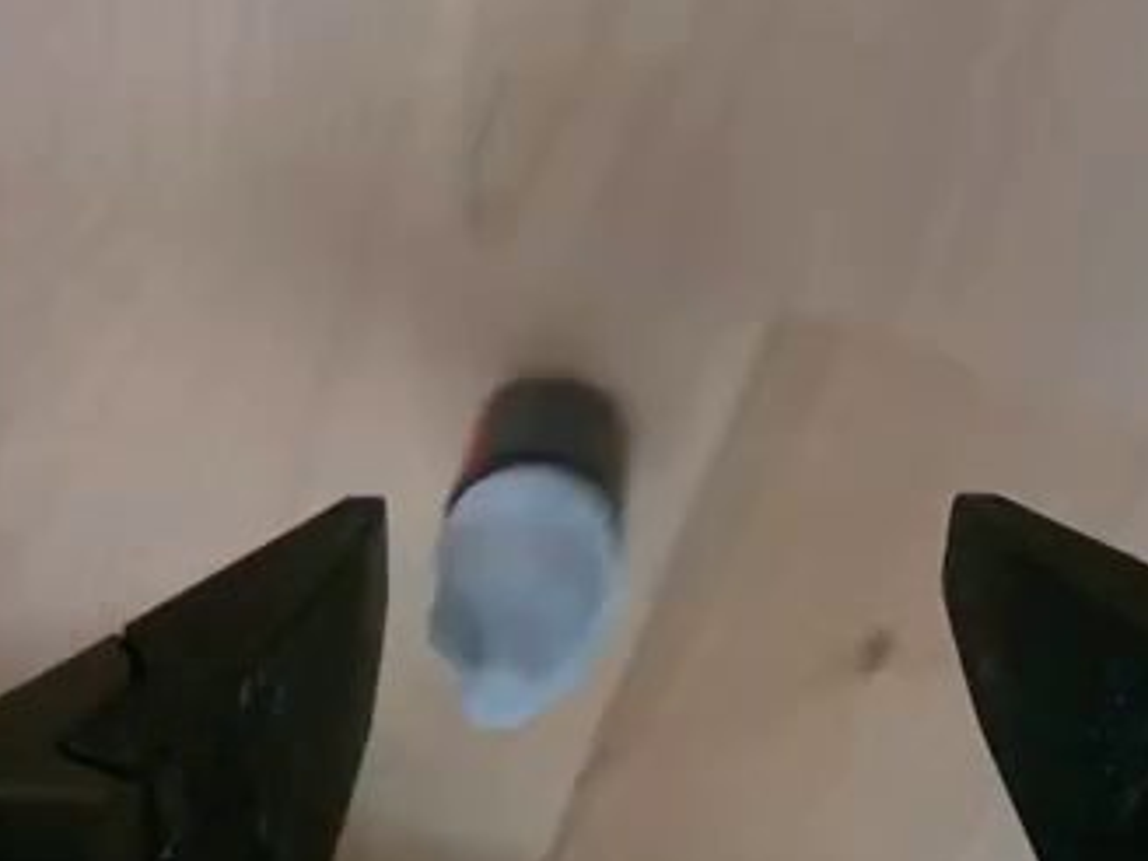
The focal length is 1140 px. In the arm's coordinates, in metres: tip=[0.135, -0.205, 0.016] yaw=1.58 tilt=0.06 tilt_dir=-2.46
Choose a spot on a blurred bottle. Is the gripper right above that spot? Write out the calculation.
Blurred bottle: at (526, 558)
Where the gripper would land: (624, 466)
Error right in the picture: about -0.010 m
Error up in the picture: about 0.003 m
Picture right, in the arm's axes = (cos(yaw), sin(yaw)) = (cos(1.58), sin(1.58)) = (-0.009, 1.000)
Picture up, in the arm's axes = (-sin(yaw), cos(yaw)) = (-1.000, -0.009)
Move = error right * picture right + error up * picture up = -0.010 * (-0.009, 1.000) + 0.003 * (-1.000, -0.009) = (-0.003, -0.010) m
New position = tip + move = (0.135, -0.205) + (-0.003, -0.010) = (0.132, -0.215) m
Length of the move = sqrt((-0.003)^2 + (-0.010)^2) = 0.010 m
Lined up (within 0.02 m)? 0.010 < 0.02, so yes
